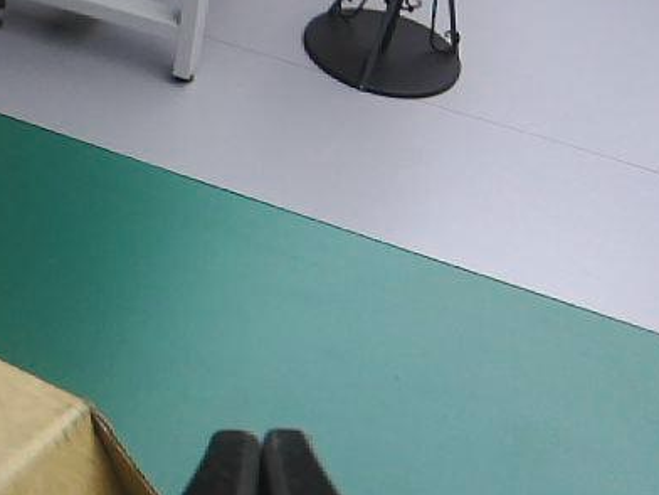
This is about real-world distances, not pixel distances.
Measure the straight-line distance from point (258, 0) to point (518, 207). I get 112.7 cm.
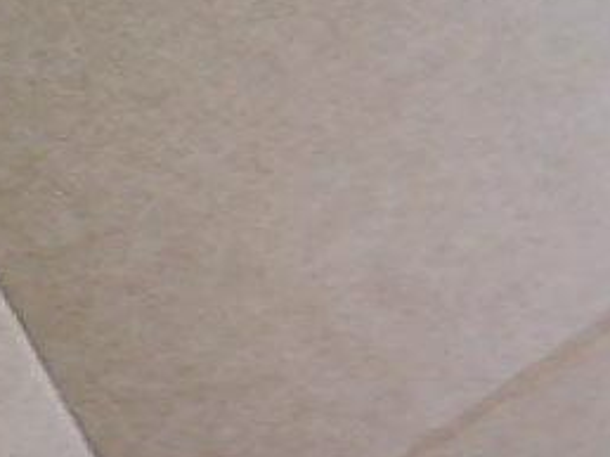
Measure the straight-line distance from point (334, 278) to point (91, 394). I get 6.9 cm.
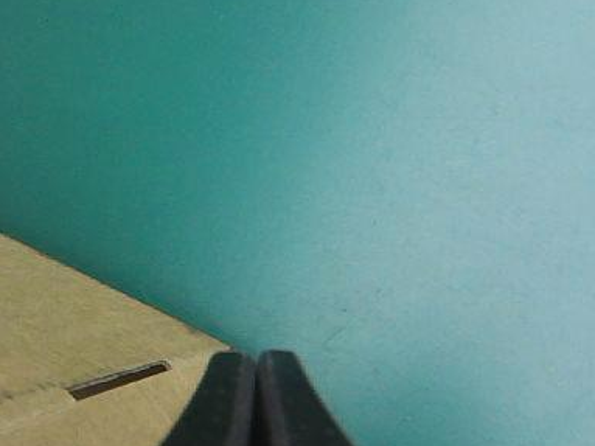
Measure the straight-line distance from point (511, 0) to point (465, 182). I get 8.5 cm.
